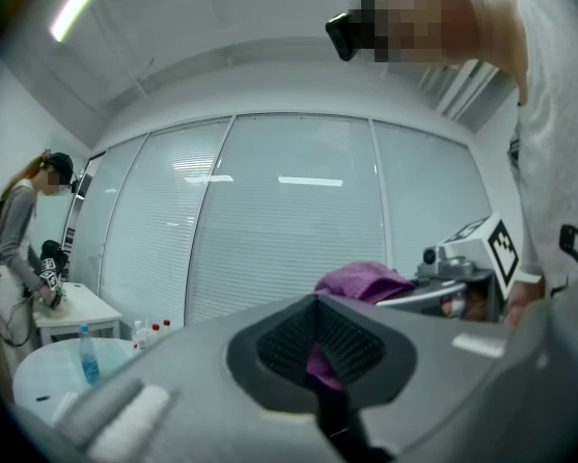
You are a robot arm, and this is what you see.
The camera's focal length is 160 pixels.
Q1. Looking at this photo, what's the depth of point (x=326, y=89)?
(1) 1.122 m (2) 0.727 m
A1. 1

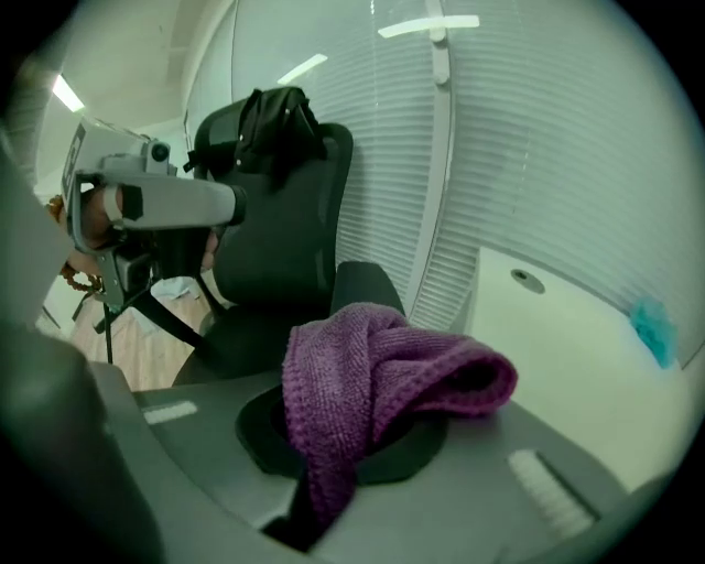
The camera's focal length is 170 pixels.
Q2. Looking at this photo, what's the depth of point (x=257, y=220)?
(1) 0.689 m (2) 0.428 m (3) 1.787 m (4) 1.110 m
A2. 2

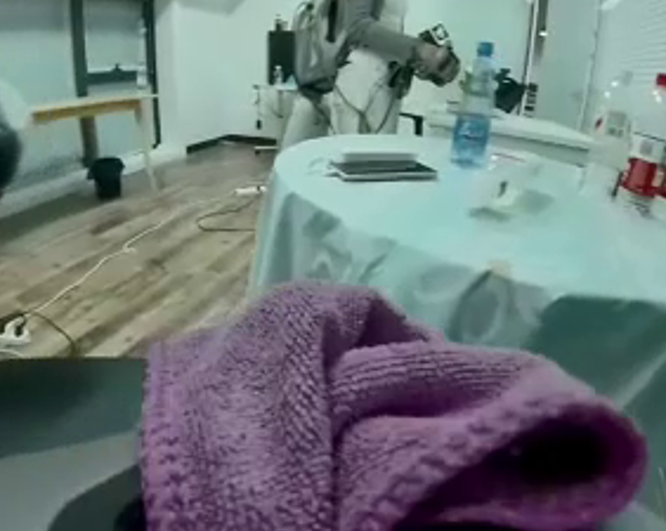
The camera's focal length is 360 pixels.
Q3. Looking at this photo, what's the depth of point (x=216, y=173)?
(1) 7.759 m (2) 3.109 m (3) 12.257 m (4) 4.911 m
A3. 2

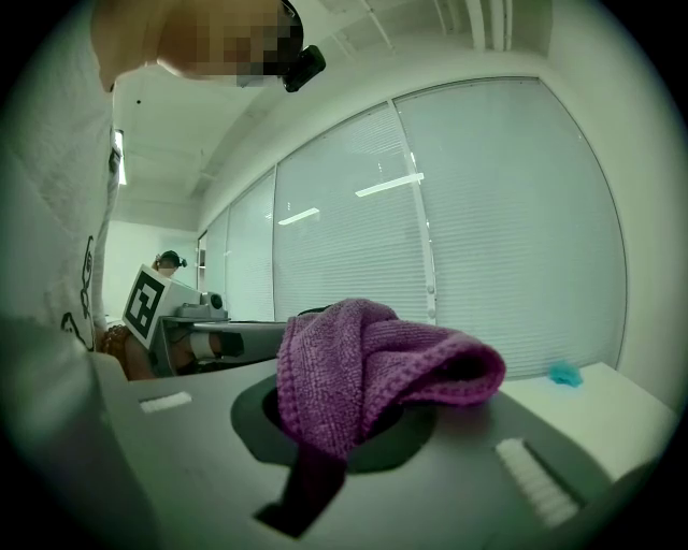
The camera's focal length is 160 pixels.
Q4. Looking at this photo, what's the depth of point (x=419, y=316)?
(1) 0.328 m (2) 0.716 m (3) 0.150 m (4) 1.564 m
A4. 2

